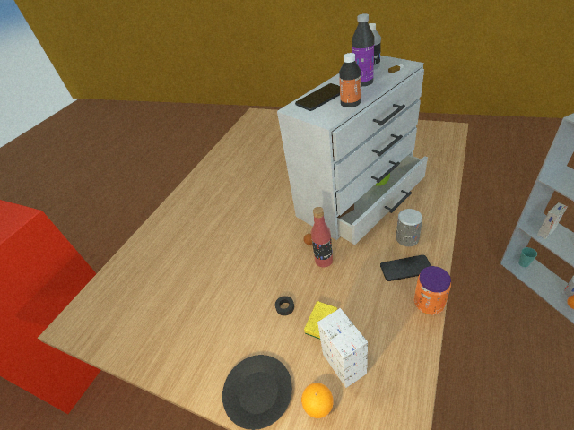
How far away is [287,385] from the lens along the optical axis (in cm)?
88.6

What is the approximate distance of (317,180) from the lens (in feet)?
3.599

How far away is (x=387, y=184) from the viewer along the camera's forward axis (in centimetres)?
138.1

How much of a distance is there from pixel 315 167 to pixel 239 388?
647 millimetres

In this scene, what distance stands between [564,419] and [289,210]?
140.7 cm

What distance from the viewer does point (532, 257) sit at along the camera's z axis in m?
1.873

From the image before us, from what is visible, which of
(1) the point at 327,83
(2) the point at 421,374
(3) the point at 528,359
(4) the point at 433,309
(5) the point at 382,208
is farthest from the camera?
(3) the point at 528,359

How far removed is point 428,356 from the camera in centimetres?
90.3

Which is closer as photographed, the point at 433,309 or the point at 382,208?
the point at 433,309

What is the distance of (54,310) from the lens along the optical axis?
61.83 inches

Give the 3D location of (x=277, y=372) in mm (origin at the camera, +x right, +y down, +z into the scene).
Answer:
(-25, 411, 918)

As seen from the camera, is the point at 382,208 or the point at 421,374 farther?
the point at 382,208

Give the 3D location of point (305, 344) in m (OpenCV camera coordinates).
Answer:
(0.051, 0.358, 0.973)

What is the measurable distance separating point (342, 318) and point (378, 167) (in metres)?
0.580

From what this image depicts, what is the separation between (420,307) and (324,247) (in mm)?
318

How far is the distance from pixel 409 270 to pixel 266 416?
0.579 m

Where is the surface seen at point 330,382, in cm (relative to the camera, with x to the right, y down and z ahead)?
(11.0, 42.6, 89.0)

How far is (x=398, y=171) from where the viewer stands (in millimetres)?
1426

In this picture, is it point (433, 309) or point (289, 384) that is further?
point (433, 309)

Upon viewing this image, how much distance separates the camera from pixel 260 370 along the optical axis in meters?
0.934

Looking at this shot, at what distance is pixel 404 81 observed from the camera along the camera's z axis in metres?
1.085

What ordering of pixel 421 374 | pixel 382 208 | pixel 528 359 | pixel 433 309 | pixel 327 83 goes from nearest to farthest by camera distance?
pixel 421 374
pixel 433 309
pixel 327 83
pixel 382 208
pixel 528 359

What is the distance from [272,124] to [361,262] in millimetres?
1024
